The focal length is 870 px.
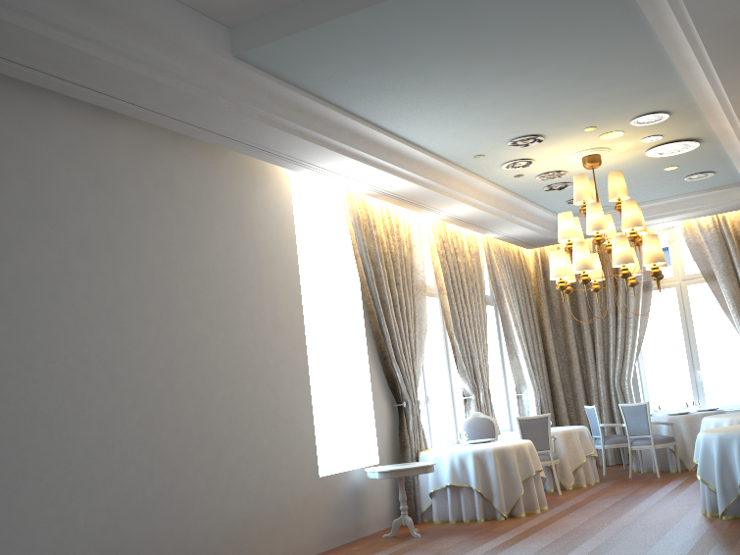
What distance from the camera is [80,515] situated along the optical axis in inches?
251

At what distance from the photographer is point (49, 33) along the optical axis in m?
5.69

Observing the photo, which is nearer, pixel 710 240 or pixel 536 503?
pixel 536 503

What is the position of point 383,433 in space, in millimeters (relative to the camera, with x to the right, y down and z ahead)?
(168, 1927, 10702)

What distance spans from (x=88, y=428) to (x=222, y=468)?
164 centimetres

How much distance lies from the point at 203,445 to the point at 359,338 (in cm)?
341

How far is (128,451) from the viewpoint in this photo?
6.91 m

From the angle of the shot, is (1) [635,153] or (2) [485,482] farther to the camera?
(1) [635,153]

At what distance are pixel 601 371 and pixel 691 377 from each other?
153 cm

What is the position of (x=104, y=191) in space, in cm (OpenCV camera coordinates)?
(-220, -71, 716)

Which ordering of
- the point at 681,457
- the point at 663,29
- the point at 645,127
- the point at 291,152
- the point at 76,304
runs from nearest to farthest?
the point at 76,304 → the point at 663,29 → the point at 291,152 → the point at 645,127 → the point at 681,457

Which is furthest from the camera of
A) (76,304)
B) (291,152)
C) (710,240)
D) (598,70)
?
(710,240)

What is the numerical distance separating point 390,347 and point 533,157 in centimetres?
298

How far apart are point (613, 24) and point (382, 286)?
4748mm

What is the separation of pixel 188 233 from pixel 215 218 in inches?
18.4

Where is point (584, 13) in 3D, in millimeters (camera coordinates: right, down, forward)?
(1686, -2076, 6890)

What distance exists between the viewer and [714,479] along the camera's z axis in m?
8.87

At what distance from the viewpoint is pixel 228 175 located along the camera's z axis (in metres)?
8.75

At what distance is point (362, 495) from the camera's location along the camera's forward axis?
1000 cm

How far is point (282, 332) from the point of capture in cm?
912

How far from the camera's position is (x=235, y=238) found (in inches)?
341

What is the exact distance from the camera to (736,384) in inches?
823

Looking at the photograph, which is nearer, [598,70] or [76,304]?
[76,304]
